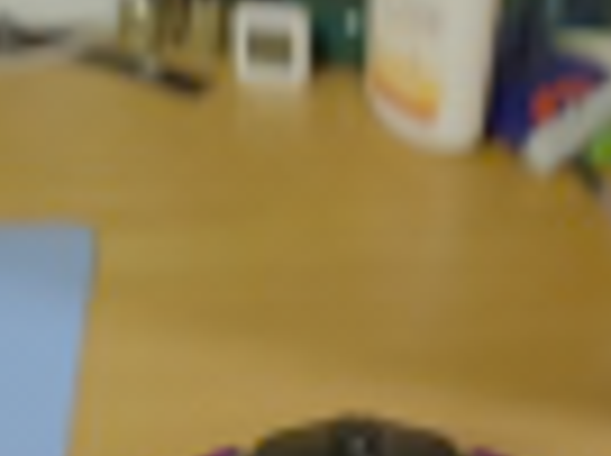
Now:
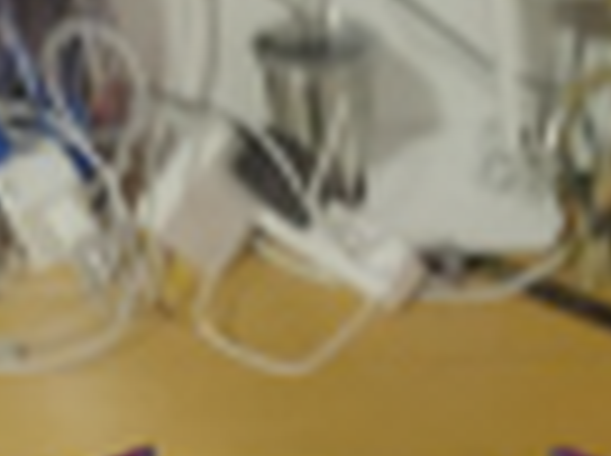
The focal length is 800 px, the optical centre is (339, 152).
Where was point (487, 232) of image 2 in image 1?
[51, 9]
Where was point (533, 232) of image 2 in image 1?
[95, 5]
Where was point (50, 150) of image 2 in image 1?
out of view
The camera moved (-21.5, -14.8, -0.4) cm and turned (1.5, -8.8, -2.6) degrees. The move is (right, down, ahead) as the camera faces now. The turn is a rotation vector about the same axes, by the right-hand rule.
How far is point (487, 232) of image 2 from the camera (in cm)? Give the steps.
Match in image 1: (51, 9)
Lens distortion: too large to triangulate
Depth ~ 55.1 cm
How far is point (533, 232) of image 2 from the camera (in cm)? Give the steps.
Match in image 1: (95, 5)
Lens distortion: too large to triangulate
Depth ~ 54.8 cm
